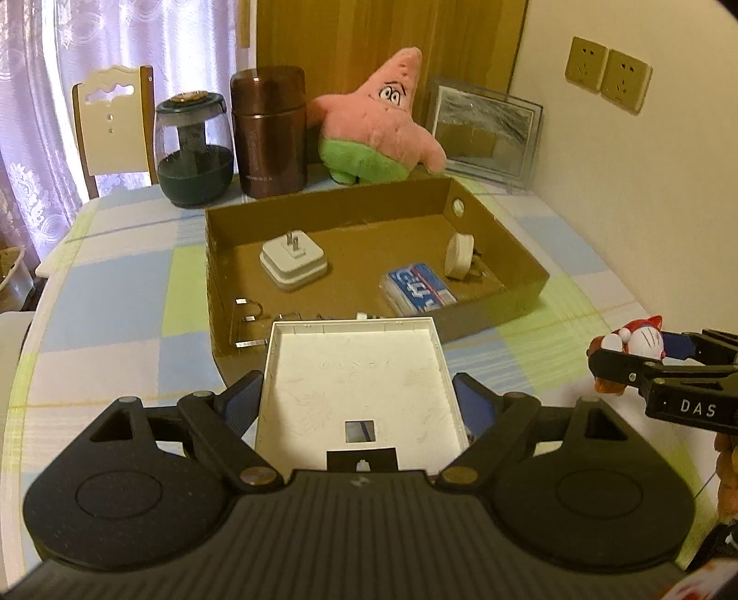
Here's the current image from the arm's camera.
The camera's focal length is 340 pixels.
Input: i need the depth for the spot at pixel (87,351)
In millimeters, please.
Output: About 280 millimeters from the camera.
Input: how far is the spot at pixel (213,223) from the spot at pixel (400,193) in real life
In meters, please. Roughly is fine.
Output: Best guess: 0.24 meters.
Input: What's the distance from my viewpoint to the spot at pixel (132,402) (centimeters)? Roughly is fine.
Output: It's about 8 centimeters away.
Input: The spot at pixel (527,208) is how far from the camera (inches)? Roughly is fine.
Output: I'd say 22 inches.
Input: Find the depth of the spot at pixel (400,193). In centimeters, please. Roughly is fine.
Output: Roughly 45 centimeters.
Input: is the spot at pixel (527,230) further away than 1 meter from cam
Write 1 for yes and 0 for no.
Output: 0
